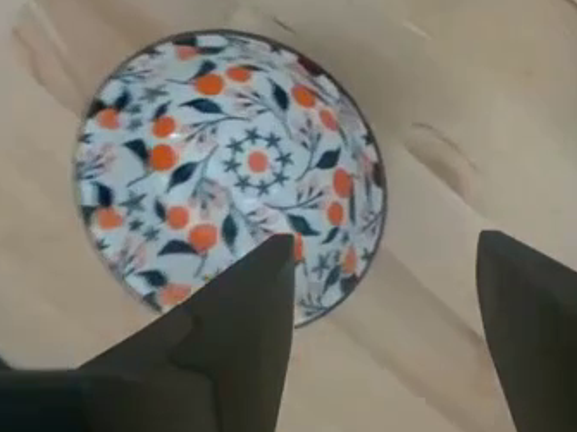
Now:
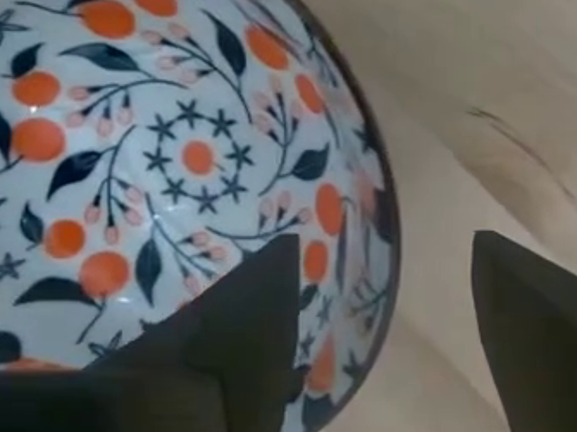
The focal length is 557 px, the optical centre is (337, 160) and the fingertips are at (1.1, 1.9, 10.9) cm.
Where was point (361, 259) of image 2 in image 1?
[365, 203]
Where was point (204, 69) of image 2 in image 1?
[262, 109]
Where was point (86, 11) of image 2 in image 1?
[198, 81]
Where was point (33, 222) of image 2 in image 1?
[160, 208]
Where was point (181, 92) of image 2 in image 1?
[247, 123]
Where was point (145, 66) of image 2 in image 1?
[225, 109]
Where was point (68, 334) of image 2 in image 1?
[189, 272]
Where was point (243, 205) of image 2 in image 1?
[287, 188]
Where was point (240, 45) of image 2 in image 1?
[286, 95]
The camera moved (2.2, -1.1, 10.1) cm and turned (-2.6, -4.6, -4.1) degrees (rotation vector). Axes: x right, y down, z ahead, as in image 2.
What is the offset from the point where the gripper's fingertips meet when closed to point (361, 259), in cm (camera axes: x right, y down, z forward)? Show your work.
Same point in image 1: (365, 203)
Lens distortion: small
With the camera's turn undone = (365, 203) rotated by (2.6, 4.6, 4.1) degrees = (408, 181)
Parallax in y = 181 - 259 = -78 px
Pixels from centre = 181 - 160 = 21 px
Depth = (focal length × move down - pixels from centre × move ahead) / parallax = (557 × (-1.1) - 21 × 10.1) / (-78) = (-612.7 - 212.1) / (-78) = -824.8 / (-78) = 10.6 cm
Right of the camera = (x - centre x) × depth / focal length = (361 - 337) × 10.6 / 557 = 0.5 cm
Down from the camera = (y - centre y) × depth / focal length = (259 - 160) × 10.6 / 557 = 1.9 cm
Offset = (right, down, depth) - fingertips = (0.5, 1.9, 10.6) - (1.1, 1.9, 10.9) = (-0.6, 0.0, -0.3) cm
Between the fingers? yes
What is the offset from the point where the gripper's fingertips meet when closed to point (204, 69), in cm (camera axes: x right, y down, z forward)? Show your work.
Same point in image 1: (262, 109)
Lens distortion: small
With the camera's turn undone = (262, 109) rotated by (2.6, 4.6, 4.1) degrees = (312, 80)
Parallax in x = 312 - 204 = 108 px
Pixels from centre = 312 - 337 = -25 px
Depth = (focal length × move right - pixels from centre × move ahead) / parallax = (557 × 2.2 - (-25) × 10.1) / 108 = (1225.4 - (-252.5)) / 108 = 1477.9 / 108 = 13.7 cm
Right of the camera = (x - centre x) × depth / focal length = (204 - 337) × 13.7 / 557 = -3.3 cm
Down from the camera = (y - centre y) × depth / focal length = (69 - 160) × 13.7 / 557 = -2.2 cm
Offset = (right, down, depth) - fingertips = (-3.3, -2.2, 13.7) - (1.1, 1.9, 10.9) = (-4.4, -4.1, 2.8) cm
Between the fingers? no
